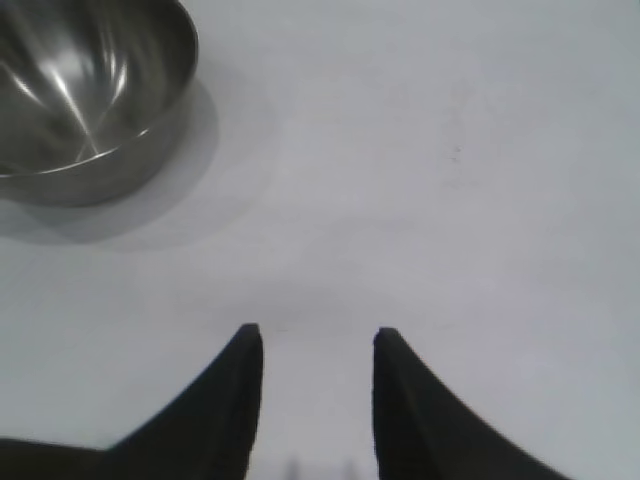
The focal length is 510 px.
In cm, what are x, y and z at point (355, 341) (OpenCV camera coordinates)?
(1.9, 6.5, 29.5)

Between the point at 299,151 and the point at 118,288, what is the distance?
0.152 meters

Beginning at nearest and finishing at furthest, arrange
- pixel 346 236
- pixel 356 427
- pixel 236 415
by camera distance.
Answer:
1. pixel 236 415
2. pixel 356 427
3. pixel 346 236

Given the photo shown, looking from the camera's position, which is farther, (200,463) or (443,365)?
(443,365)

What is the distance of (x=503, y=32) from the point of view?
438 millimetres

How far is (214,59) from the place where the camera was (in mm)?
422

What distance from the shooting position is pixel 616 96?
0.398m

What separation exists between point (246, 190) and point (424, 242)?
0.411 ft

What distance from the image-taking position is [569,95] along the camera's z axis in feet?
1.307

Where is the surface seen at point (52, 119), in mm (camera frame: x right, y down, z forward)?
(-199, -81, 381)

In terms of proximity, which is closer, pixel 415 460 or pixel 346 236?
pixel 415 460

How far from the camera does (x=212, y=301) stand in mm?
309

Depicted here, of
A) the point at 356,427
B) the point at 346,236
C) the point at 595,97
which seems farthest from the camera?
the point at 595,97

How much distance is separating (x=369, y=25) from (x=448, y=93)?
3.96 inches

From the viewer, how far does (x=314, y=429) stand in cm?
27.0

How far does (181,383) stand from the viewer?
0.930 feet

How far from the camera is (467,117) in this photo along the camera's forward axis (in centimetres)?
38.6

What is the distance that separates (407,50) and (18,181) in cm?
30.2

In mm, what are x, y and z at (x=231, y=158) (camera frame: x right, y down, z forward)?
(-66, -51, 367)

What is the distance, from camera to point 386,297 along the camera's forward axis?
310 mm

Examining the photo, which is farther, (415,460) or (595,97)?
(595,97)

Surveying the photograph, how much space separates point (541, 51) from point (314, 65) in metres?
0.187

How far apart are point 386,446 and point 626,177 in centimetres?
32.9
